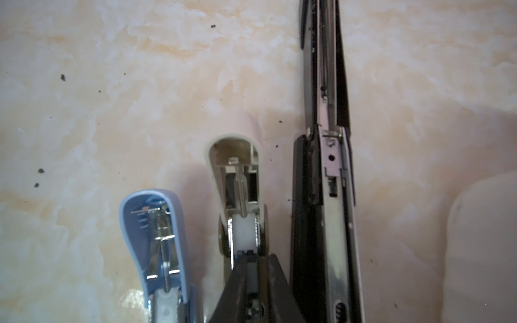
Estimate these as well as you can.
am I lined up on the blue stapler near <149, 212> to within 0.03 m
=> no
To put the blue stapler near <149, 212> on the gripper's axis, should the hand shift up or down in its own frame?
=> up
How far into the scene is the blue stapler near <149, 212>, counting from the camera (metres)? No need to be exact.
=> 0.10 m
